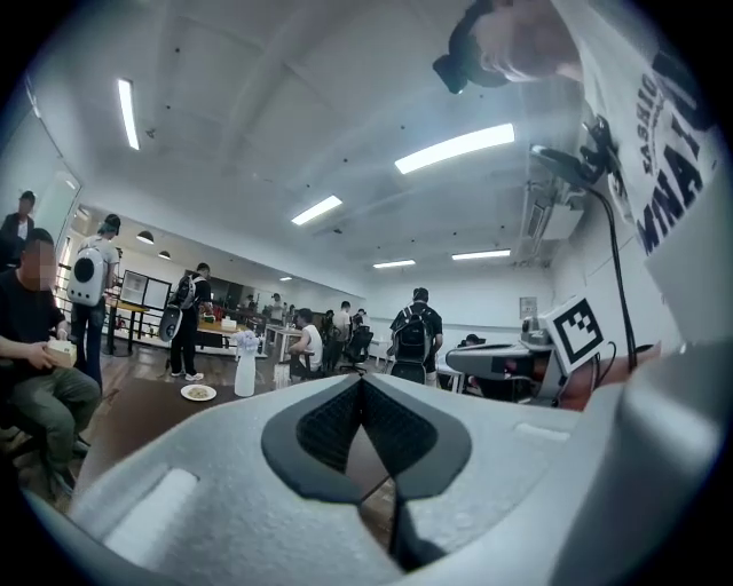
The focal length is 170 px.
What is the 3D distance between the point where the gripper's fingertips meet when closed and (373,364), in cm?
517.1

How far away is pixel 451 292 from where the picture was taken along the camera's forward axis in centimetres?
475.3

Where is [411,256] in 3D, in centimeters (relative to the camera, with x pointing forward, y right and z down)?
(505.2, 144.8, -104.0)

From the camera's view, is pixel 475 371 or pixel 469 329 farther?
pixel 469 329

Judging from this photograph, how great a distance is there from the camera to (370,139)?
2053mm

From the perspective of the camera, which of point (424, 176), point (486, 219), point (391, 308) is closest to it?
point (424, 176)

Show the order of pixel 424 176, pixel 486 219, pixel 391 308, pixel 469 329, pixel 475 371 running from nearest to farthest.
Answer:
pixel 475 371 < pixel 424 176 < pixel 486 219 < pixel 469 329 < pixel 391 308

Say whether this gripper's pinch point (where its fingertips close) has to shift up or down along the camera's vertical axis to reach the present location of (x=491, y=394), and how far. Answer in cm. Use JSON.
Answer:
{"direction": "down", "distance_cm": 9.0}

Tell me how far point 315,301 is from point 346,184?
438.2 centimetres

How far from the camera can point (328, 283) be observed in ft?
16.576

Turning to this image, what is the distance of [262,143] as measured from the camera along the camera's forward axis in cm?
214.6

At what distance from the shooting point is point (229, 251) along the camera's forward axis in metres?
3.020

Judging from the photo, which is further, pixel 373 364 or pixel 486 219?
pixel 373 364

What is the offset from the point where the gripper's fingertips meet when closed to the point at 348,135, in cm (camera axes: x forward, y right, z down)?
(192.4, -22.6, -235.0)

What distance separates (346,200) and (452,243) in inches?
109.32

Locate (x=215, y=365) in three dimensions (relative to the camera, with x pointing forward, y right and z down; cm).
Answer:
(236.5, -260.0, 131.4)

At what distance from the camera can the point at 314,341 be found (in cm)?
225.3

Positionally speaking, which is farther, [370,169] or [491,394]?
[370,169]

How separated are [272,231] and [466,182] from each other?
164.46 inches

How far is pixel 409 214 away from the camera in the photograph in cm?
341.7

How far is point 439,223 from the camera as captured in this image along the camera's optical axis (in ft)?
11.371

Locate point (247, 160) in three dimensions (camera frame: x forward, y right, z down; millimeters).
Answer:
(2450, -2188, -2481)

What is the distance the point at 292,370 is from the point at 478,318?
4623 mm

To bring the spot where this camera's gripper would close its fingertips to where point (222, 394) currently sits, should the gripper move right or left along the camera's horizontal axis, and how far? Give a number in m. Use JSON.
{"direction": "left", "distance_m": 0.661}

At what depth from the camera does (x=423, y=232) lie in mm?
3884

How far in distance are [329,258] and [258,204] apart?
2.442 meters

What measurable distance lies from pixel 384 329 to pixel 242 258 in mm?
4539
